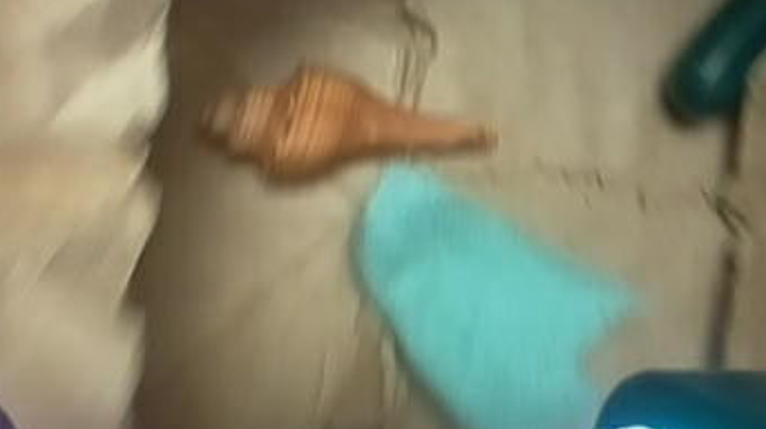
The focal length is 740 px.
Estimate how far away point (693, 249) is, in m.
0.227
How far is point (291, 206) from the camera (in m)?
0.230
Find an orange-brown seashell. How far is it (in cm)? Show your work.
Pixel: (324, 126)
Edges: (338, 71), (354, 161)
Span in the image = √((354 − 338)² + (161 − 71)²) = 91 px
True span ≈ 2.6 cm
Distance = focal length × true span ÷ span in the image = 740 × 2.6 ÷ 91 = 21.1 cm
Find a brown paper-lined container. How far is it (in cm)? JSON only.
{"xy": [34, 153], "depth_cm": 13.5}
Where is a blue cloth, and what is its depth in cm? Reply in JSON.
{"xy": [485, 316], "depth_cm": 20.2}
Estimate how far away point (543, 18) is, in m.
0.233
